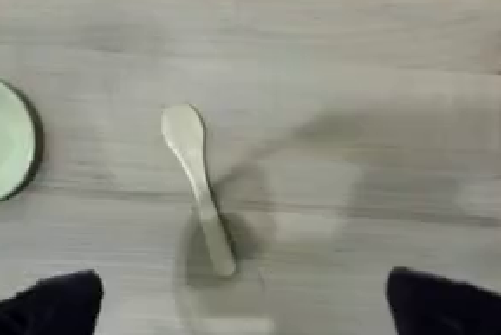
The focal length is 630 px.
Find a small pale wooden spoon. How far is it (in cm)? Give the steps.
Location: (182, 125)
Endpoints: (177, 107), (219, 275)
Size in the image = sqrt((219 - 177)**2 + (275 - 107)**2) = 173 px
Real size ~ 10.8 cm
Depth = focal length * real size / size in the image = 630 * 10.8 / 173 = 39.3 cm
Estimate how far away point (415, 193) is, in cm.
39.1
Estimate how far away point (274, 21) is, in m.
0.384
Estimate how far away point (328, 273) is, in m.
0.399
